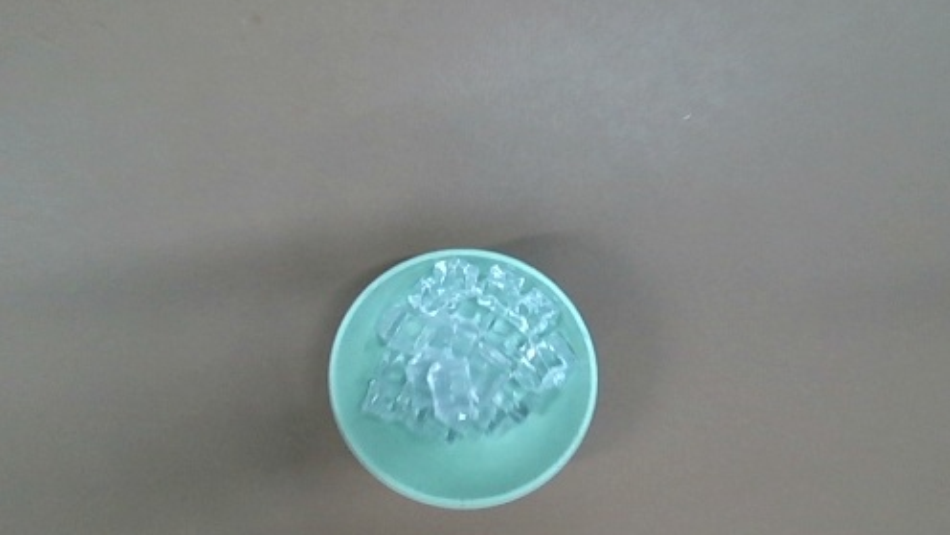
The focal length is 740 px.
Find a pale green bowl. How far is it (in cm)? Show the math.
Position in the image: (470, 472)
Edges: (330, 378), (596, 378)
Size in pixels = 596 - 330 = 266 px
Real size: about 13.3 cm
Distance = focal length * real size / size in pixels = 740 * 13.3 / 266 = 37.0 cm
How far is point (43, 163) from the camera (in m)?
0.399
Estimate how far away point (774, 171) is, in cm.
40.3
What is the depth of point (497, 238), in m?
0.409
